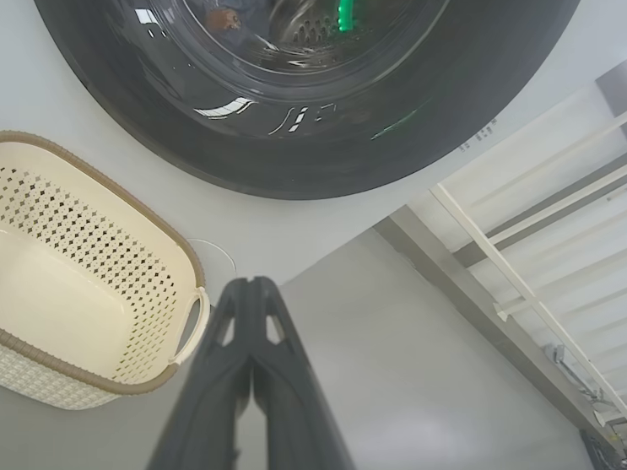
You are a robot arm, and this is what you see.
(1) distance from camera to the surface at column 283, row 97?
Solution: 427 millimeters
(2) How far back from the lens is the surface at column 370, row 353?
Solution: 993 millimeters
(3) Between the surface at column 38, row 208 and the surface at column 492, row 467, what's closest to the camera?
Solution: the surface at column 38, row 208
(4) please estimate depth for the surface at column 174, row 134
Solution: 414 millimeters
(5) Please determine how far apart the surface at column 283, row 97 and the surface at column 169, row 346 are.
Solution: 293 millimeters
